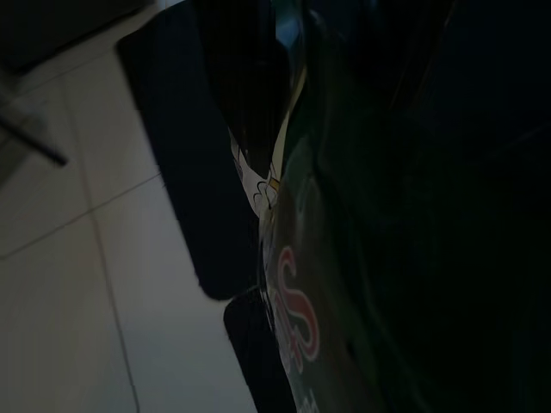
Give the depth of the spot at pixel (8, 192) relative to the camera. Roughly 796 mm from the viewpoint.
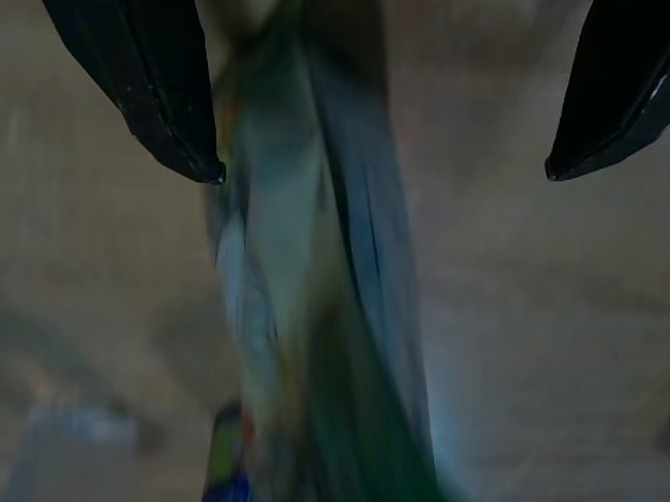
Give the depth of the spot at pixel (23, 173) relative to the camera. Roughly 168 mm from the viewpoint.
